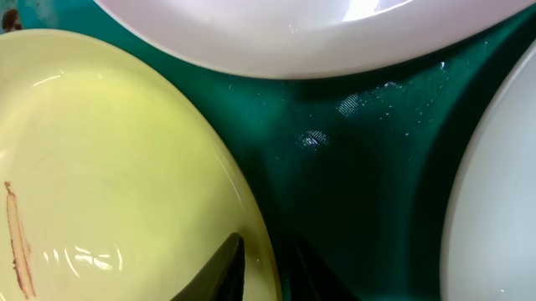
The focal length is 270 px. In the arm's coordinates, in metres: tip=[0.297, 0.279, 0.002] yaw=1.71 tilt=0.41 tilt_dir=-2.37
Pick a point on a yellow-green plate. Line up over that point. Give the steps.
Yellow-green plate: at (110, 167)
Going straight down, the gripper lands at: (266, 247)
Gap right in the picture ≈ -0.069 m
Gap up in the picture ≈ 0.025 m
Picture right, in the arm's axes = (cos(yaw), sin(yaw)) = (cos(1.71), sin(1.71)) = (-0.139, 0.990)
Picture up, in the arm's axes = (-sin(yaw), cos(yaw)) = (-0.990, -0.139)
Move = gap right × picture right + gap up × picture up = -0.069 × (-0.139, 0.990) + 0.025 × (-0.990, -0.139) = (-0.015, -0.072) m
Goal = tip + move = (0.297, 0.279) + (-0.015, -0.072) = (0.282, 0.207) m
Length of the move = √((-0.015)² + (-0.072)²) = 0.074 m
Lined up before moving (within 0.02 m)? 0.074 ≥ 0.02, so no
